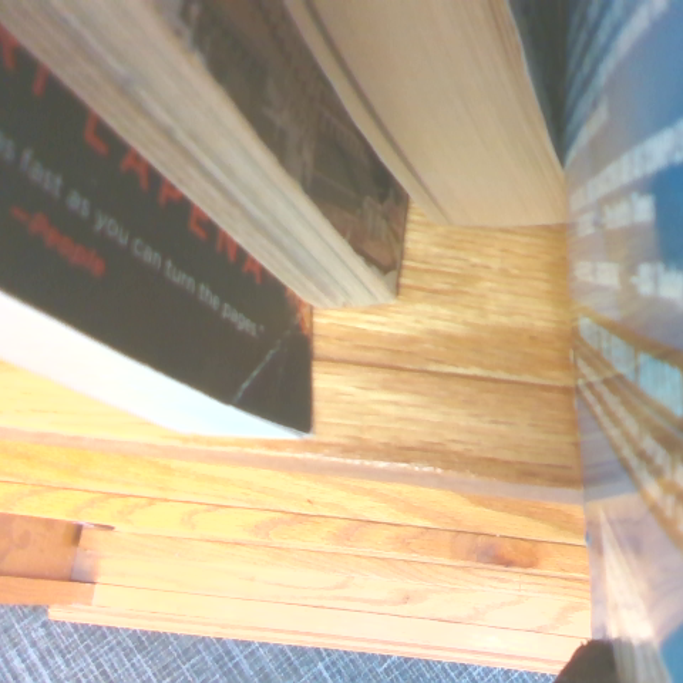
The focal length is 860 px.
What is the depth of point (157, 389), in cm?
12.3
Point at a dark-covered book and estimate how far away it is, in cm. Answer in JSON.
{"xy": [131, 302], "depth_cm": 10.8}
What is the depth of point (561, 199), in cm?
16.1
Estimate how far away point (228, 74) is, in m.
0.096
